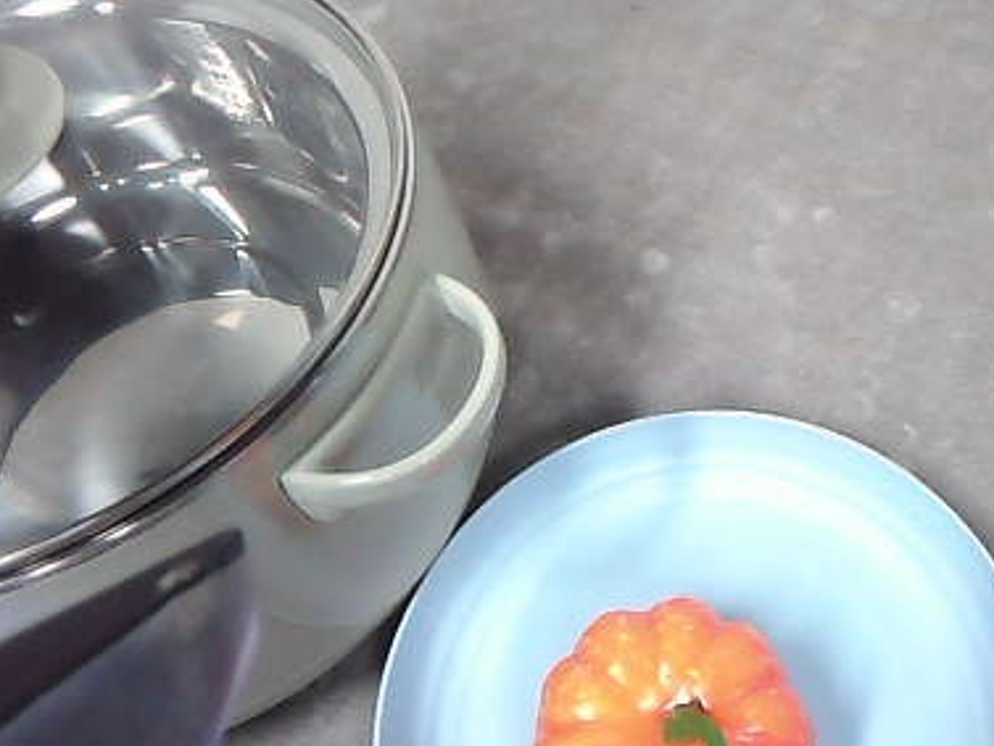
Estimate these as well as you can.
Question: Suppose you drive the end effector forward by 0.6 meters. Would you still come up short of the blue plate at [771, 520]? Yes or no?
Answer: no

Question: Could you work out how far sideways the hand has to go to line up with the blue plate (meters)?
Answer: Compared with the fingertips, the blue plate sits off to the side by 0.034 meters right.

